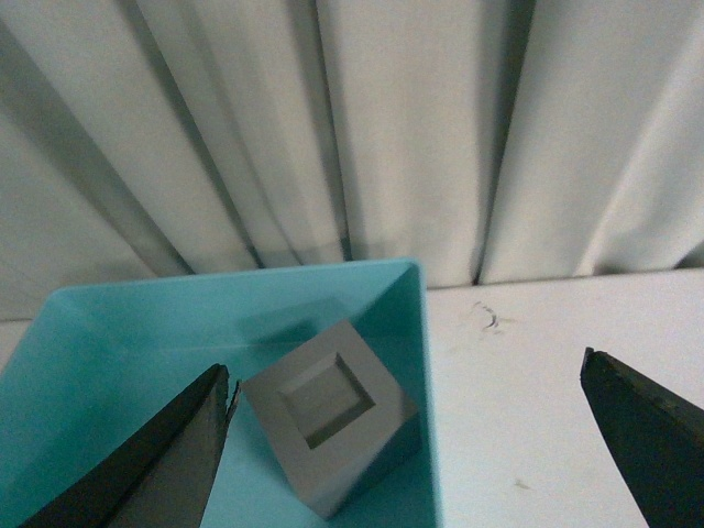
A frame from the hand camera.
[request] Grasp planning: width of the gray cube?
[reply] Around 9.0 cm across.
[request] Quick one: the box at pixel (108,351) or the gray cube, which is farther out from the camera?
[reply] My answer is the box.
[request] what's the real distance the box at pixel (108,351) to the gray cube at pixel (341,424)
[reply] Approximately 27.0 cm.
